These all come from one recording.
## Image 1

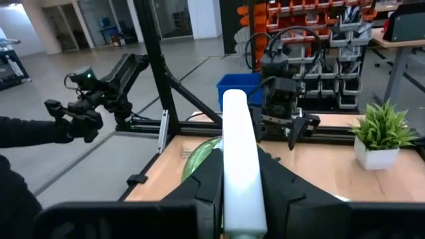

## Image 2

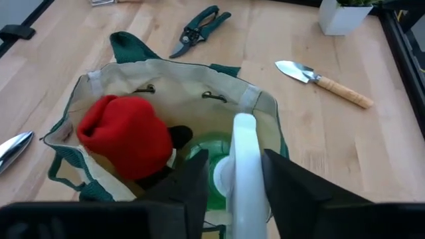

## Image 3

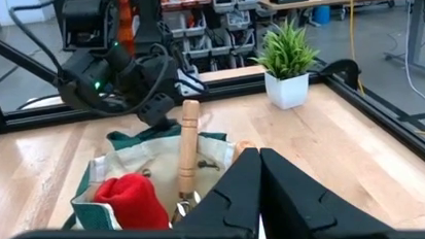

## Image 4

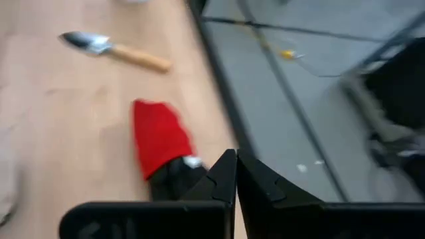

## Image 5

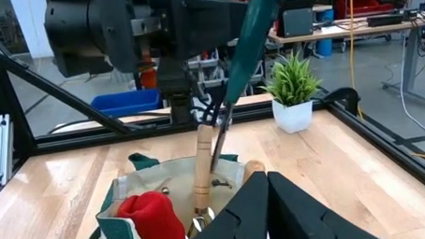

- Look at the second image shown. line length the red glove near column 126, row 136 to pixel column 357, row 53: 0.47 m.
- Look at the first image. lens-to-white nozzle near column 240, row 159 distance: 0.09 m.
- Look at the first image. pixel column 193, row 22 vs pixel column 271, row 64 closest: Pixel column 271, row 64.
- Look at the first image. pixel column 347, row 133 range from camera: 0.64 m.
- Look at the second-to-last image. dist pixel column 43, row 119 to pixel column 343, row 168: 1.81 m.
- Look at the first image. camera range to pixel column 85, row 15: 5.83 m.
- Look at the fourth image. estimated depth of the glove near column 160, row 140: 0.25 m.
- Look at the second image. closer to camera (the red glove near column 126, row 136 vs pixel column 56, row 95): The red glove near column 126, row 136.
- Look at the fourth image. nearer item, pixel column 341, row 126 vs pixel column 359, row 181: Pixel column 359, row 181.
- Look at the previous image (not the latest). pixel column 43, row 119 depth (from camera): 0.27 m.
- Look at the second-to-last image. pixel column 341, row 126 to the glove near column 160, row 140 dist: 1.96 m.
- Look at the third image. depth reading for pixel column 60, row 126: 0.71 m.
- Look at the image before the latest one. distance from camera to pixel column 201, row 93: 0.37 m.
